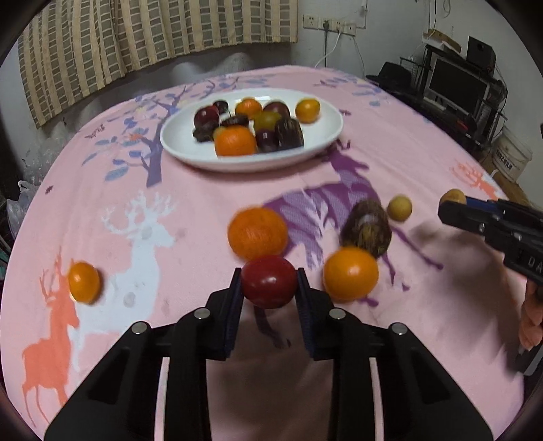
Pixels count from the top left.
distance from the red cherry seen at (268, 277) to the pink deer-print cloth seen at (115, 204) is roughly 21.6 cm
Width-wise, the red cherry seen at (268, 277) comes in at 3.0 cm.
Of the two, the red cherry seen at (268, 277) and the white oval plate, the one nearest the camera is the red cherry.
